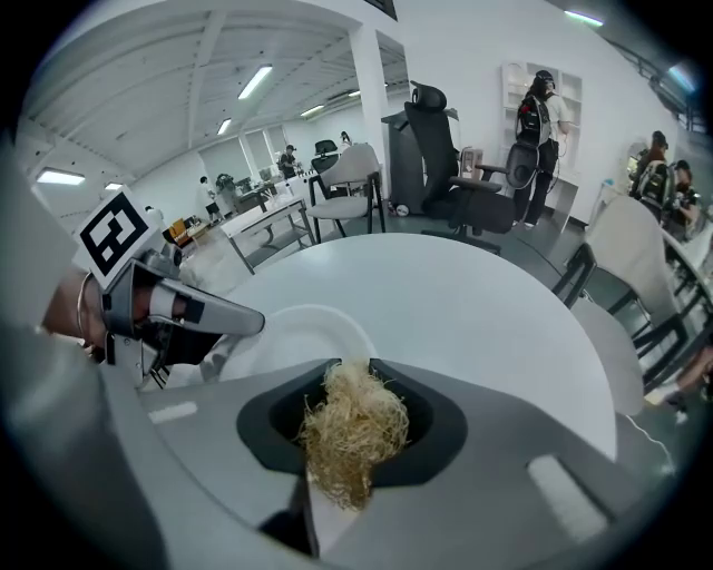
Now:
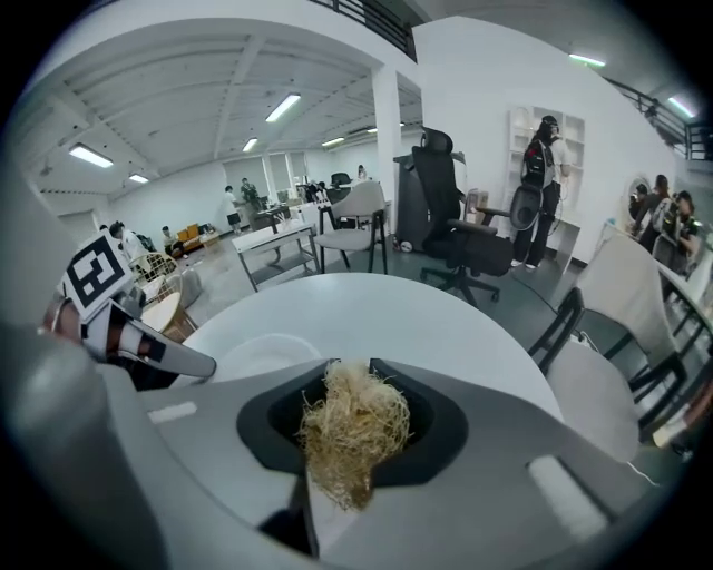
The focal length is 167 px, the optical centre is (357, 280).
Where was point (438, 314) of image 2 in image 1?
[472, 268]
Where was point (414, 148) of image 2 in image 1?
[407, 104]
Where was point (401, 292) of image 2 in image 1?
[426, 248]
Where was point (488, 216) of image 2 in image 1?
[487, 173]
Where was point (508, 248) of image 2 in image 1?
[510, 206]
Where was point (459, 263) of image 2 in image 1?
[461, 222]
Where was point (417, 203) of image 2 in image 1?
[411, 163]
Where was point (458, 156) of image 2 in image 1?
[451, 113]
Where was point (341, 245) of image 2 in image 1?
[336, 214]
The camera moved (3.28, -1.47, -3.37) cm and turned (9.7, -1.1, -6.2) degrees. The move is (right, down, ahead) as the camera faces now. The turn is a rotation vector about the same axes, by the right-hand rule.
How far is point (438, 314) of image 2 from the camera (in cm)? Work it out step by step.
Match in image 1: (472, 268)
Lens distortion: too large to triangulate
Depth by eye: about 21.0 cm
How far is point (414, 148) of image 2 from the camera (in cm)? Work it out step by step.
Match in image 1: (407, 104)
Lens distortion: too large to triangulate
Depth by eye: about 75.6 cm
